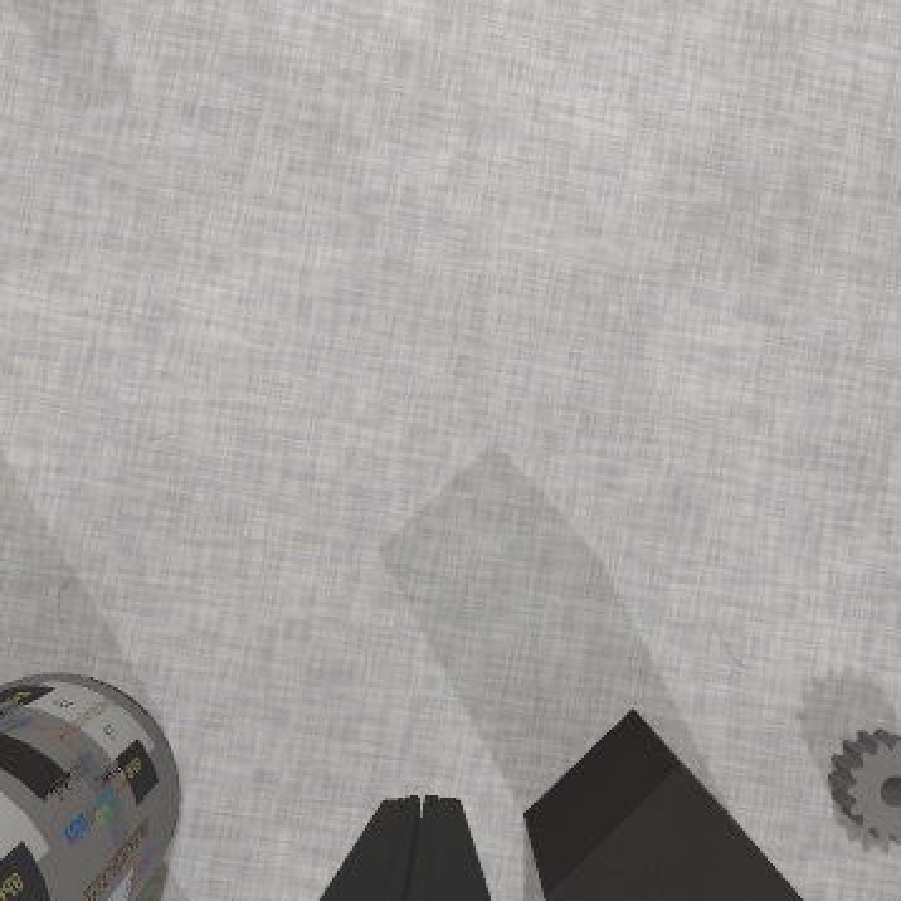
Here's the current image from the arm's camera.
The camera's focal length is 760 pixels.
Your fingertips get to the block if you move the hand 0.048 metres to the right, 0.027 metres down and 0.045 metres forward.
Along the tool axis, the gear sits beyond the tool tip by 0.086 metres.
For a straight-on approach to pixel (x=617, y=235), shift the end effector 0.050 metres to the right and 0.124 metres up.
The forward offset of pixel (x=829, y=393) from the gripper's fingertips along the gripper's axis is 0.093 metres.
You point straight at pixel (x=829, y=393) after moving 0.112 metres to the right and 0.078 metres up.
